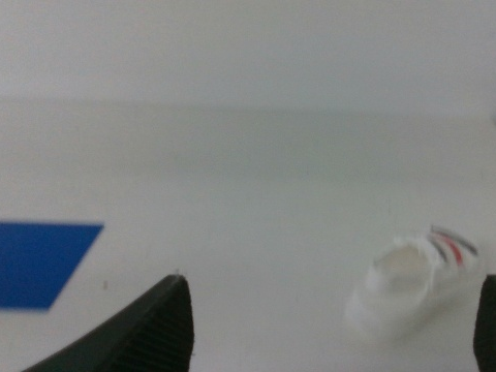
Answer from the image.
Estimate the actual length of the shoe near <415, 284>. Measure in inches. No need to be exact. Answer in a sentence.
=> The physical length of the shoe near <415, 284> comes to roughly 4 inches.
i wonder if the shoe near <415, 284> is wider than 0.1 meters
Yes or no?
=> no
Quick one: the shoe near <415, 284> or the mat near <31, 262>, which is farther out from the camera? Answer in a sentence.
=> Depth comparison of the mat near <31, 262> and the shoe near <415, 284>: the farther is the mat.
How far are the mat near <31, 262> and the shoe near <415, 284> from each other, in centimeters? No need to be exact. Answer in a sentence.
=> As the crow flies, the mat near <31, 262> to the shoe near <415, 284> is 28 centimeters.
